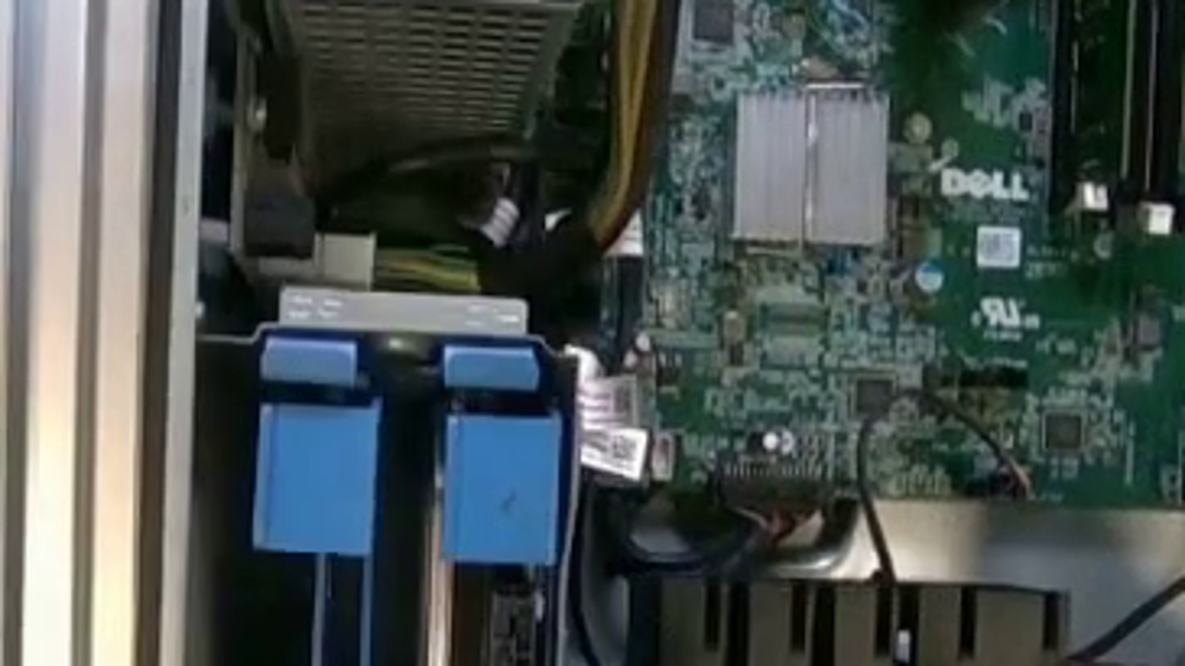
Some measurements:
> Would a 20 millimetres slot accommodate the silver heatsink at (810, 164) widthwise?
no
